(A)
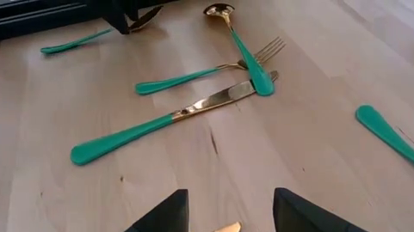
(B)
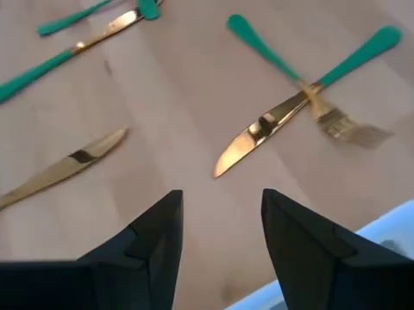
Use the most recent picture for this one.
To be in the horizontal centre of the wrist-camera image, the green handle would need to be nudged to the right.
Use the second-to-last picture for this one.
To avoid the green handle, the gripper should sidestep left.
